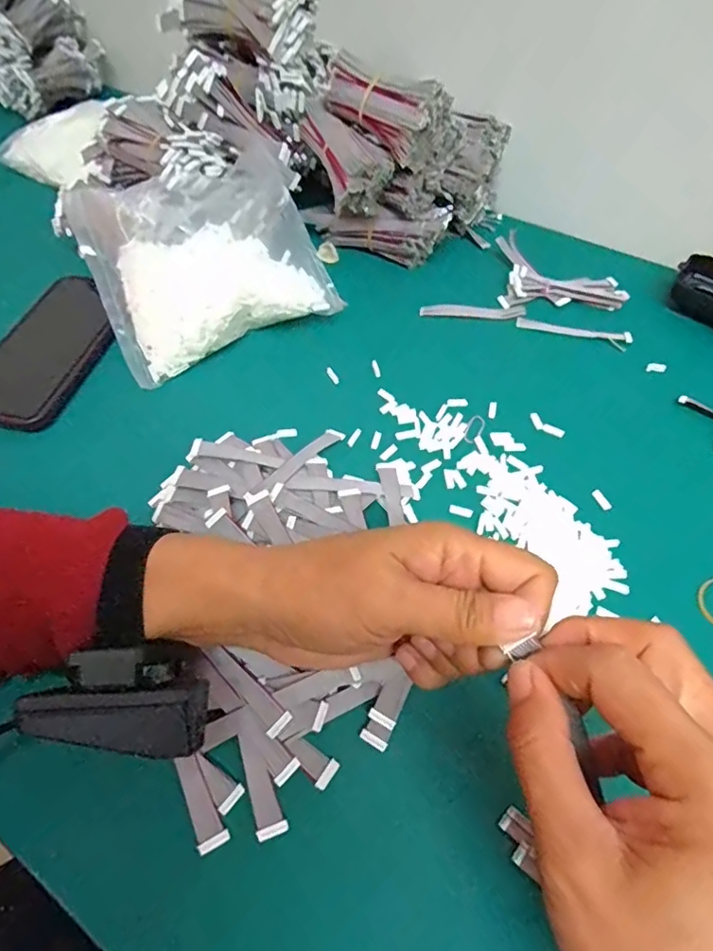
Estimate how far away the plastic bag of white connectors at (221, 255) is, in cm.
42.2
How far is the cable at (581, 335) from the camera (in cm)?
43.2
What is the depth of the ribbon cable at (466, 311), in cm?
44.6
